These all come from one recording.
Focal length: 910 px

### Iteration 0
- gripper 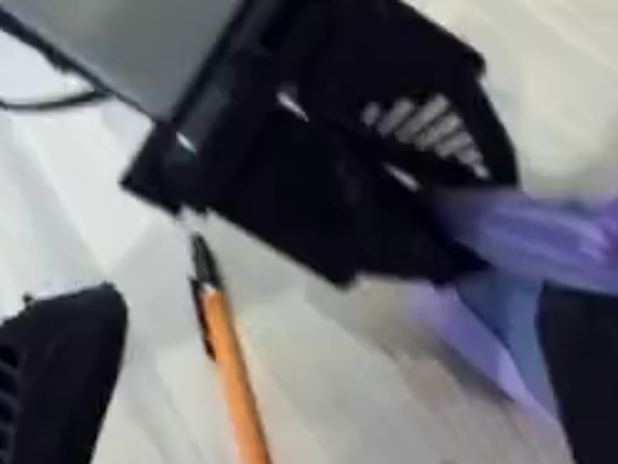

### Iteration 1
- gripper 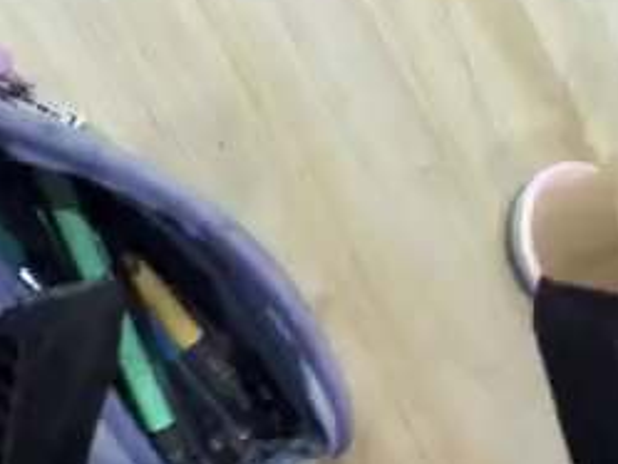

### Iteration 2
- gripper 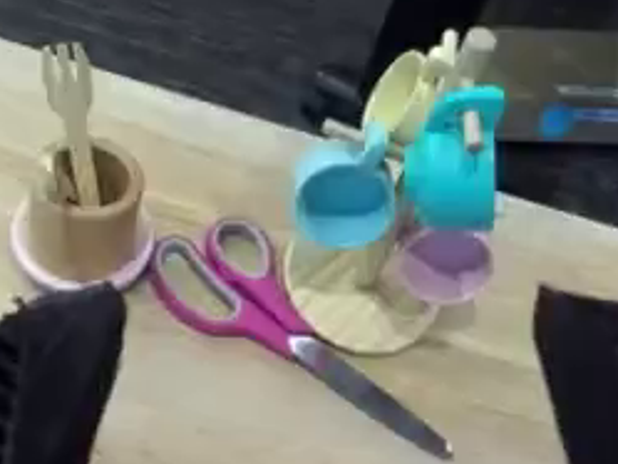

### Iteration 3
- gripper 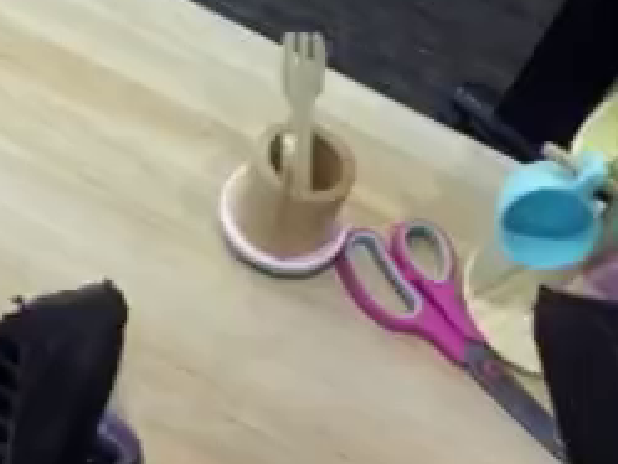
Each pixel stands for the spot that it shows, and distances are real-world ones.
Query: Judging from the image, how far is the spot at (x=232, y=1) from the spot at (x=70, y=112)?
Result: 50.5 inches.
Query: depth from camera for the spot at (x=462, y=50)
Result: 73.5 inches.
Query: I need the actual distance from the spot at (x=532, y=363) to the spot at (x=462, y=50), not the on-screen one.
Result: 55.7 inches.
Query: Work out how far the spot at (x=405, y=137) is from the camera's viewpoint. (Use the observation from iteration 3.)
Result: 24.4 inches.
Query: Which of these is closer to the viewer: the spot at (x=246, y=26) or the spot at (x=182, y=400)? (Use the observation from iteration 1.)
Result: The spot at (x=182, y=400).
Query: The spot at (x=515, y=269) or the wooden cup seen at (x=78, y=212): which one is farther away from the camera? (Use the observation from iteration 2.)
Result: The spot at (x=515, y=269).
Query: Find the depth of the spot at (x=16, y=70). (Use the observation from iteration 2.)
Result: 23.5 inches.
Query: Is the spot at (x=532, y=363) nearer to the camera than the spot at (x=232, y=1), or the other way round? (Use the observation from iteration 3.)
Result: The spot at (x=532, y=363).
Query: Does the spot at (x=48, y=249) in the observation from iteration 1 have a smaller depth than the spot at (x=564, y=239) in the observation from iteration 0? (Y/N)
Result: N.
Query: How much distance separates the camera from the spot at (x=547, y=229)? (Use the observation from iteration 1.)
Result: 16.9 inches.
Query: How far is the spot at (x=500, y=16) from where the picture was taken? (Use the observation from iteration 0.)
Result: 16.8 inches.
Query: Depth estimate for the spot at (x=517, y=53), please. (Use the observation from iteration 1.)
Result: 18.7 inches.
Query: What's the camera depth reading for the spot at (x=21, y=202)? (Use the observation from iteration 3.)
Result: 20.7 inches.
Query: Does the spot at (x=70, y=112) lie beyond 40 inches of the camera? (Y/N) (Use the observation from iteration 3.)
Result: N.
